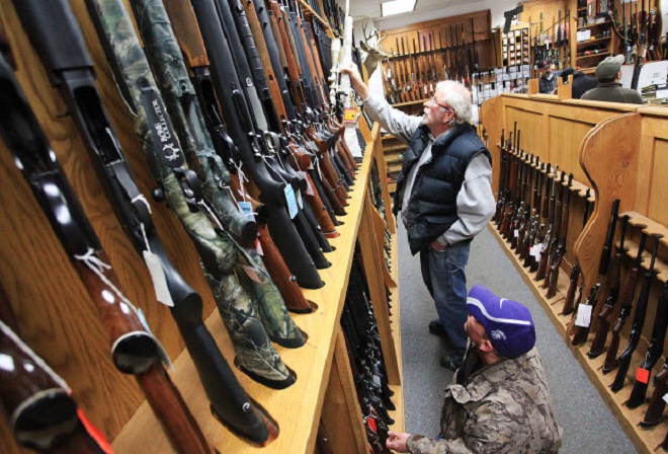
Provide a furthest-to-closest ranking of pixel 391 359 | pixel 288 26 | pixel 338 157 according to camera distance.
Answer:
pixel 391 359, pixel 338 157, pixel 288 26

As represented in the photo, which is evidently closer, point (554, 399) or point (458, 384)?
point (458, 384)

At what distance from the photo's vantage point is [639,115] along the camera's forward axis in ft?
5.75

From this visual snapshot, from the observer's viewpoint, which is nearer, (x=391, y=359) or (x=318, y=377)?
(x=318, y=377)

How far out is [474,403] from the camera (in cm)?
121

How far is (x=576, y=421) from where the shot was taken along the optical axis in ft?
6.14

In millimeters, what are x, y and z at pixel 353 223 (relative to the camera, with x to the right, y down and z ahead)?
(58, -10, 1099)

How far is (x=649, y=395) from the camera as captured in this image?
1771 millimetres

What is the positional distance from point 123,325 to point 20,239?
0.65ft

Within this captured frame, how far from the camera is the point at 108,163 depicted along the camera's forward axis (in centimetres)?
41

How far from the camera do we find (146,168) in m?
0.60

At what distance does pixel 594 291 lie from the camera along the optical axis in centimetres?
203

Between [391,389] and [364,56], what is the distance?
3355 mm

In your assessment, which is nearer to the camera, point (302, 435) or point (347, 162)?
point (302, 435)

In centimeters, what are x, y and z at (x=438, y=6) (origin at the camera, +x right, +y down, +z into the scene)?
(185, -389, 662)

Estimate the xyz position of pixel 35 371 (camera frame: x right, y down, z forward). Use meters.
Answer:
(-0.22, 0.11, 0.28)

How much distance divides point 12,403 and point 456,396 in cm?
125

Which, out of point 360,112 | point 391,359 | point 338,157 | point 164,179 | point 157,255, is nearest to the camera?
point 157,255

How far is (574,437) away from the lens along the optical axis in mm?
1797

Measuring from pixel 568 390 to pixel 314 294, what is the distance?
2.00 meters

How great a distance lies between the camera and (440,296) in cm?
224

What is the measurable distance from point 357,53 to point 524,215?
82.8 inches

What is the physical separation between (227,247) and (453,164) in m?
1.64
